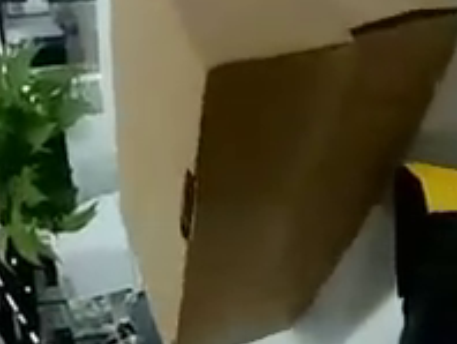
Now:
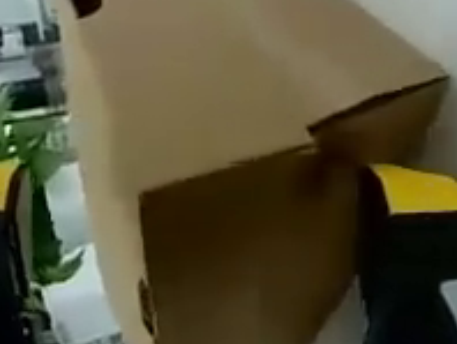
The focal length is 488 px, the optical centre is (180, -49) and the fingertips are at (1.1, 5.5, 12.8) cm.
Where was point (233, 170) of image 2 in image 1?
[285, 58]
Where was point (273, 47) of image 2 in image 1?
out of view
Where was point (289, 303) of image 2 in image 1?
[314, 236]
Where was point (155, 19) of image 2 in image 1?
out of view
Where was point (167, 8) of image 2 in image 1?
out of view
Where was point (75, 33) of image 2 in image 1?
out of view
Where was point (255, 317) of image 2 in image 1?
[282, 243]
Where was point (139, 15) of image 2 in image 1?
out of view
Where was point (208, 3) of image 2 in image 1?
out of view
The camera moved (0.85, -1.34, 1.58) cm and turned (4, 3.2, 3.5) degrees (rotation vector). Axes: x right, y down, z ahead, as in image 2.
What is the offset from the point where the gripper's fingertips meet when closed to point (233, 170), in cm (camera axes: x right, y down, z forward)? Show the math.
Match in image 1: (285, 58)
Lens distortion: too large to triangulate
Depth by eye ~ 9.2 cm
Right of the camera ~ 1.1 cm
Down from the camera ~ 4.5 cm
Offset = (right, down, depth) - fingertips = (1.1, 4.5, 9.2) - (1.1, 5.5, 12.8) = (0.0, -1.0, -3.6) cm
Between the fingers? maybe
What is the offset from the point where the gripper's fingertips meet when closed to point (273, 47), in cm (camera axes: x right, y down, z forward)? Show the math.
Match in image 1: out of view, so can't triangulate
Depth by eye ~ 13.3 cm
Right of the camera = (x - centre x) * depth / focal length = (273 - 180) * 13.3 / 488 = 2.5 cm
Down from the camera = (y - centre y) * depth / focal length = (47 - (-49)) * 13.3 / 488 = 2.6 cm
Offset = (right, down, depth) - fingertips = (2.5, 2.6, 13.3) - (1.1, 5.5, 12.8) = (1.4, -2.9, 0.5) cm
Between the fingers? no
